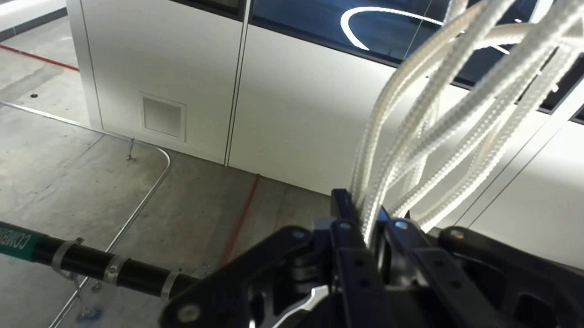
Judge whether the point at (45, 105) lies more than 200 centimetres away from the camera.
Yes

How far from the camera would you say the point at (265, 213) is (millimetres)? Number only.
3172

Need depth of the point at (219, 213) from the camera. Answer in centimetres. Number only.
302.5

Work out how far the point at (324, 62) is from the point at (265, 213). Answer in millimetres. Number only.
1507

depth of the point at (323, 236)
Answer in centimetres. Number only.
12.9

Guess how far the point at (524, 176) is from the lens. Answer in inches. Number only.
96.9

